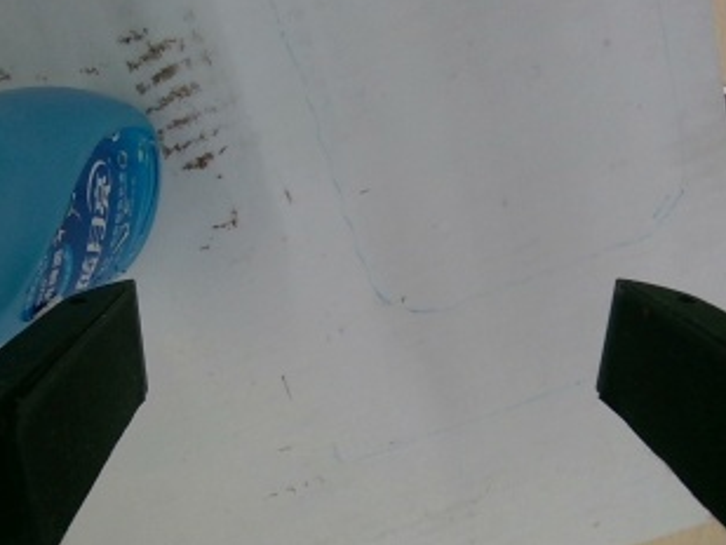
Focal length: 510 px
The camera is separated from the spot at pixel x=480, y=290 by 28.7cm.
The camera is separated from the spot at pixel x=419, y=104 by 26.0cm.
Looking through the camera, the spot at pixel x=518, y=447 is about 31.2cm away.
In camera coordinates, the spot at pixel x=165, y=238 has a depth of 26.1cm.
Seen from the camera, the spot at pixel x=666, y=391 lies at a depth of 8.6cm.
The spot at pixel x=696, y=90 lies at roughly 27.4cm from the camera.
